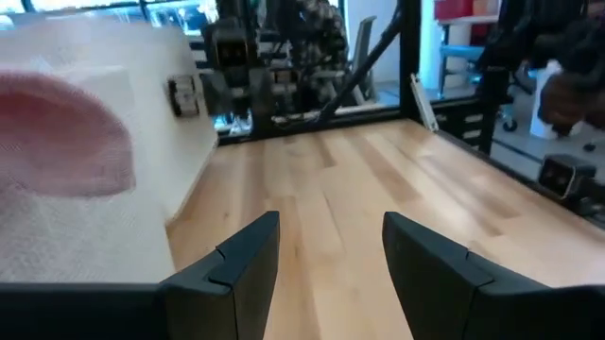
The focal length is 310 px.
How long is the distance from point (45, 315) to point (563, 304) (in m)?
0.064

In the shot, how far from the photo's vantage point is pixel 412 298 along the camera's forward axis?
0.270ft

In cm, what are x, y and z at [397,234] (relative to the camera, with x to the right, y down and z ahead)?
(2.8, 1.8, 9.1)

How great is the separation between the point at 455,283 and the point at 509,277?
1.0 centimetres

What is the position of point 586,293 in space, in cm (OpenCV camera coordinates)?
(3.4, 1.5, 3.7)

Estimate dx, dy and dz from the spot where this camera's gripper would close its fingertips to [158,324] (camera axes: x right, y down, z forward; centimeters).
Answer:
(-2.7, -0.1, -7.4)

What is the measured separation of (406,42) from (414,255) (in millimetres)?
723

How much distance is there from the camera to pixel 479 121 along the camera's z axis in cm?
78.5

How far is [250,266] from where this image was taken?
67 mm

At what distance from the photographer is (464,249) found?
0.242 feet

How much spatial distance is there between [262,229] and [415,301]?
46mm

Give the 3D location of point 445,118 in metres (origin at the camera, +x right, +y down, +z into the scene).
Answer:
(0.357, -0.139, 0.776)

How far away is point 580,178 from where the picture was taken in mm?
375

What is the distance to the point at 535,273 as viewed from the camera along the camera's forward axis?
0.964 feet

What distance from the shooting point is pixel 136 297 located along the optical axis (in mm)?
35

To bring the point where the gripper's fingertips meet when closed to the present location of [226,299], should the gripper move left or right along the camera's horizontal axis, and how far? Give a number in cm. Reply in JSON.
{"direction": "left", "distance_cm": 2.4}

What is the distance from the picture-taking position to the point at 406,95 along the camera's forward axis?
2.450 feet

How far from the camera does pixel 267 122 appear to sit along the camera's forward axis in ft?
2.370

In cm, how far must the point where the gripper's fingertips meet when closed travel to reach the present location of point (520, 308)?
6.7
